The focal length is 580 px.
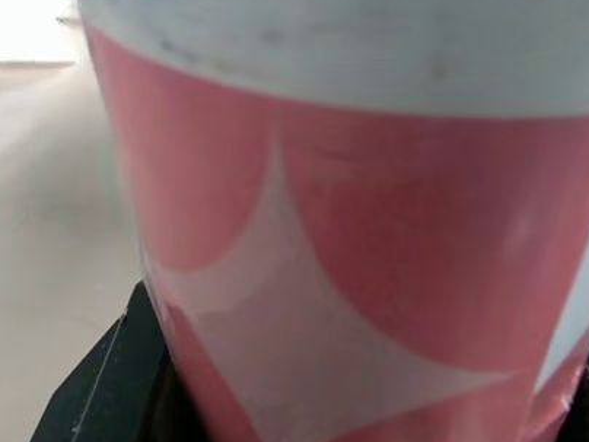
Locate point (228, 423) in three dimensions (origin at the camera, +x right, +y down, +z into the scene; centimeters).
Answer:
(-0.7, 2.1, 6.1)

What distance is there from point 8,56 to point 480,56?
0.301 m

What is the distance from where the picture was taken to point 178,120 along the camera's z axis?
0.176 feet

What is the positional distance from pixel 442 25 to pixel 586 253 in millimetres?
29

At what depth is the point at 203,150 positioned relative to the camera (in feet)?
0.176

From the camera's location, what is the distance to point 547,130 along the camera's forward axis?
4.7 centimetres

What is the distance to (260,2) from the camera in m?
0.044

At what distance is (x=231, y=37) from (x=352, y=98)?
0.011 metres

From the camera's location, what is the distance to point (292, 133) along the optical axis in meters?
0.049

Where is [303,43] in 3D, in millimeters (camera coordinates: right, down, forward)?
(1, -14, 45)

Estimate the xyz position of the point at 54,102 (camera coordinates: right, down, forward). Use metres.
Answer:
(-0.105, -0.052, 0.253)

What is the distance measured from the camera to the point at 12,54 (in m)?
0.290

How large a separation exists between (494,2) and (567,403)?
4.5 cm

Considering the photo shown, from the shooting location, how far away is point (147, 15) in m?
0.050

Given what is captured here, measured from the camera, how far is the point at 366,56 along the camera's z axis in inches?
1.73

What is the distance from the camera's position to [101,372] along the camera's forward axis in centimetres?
6.6

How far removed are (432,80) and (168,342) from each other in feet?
0.134

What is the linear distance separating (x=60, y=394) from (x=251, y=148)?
37 millimetres
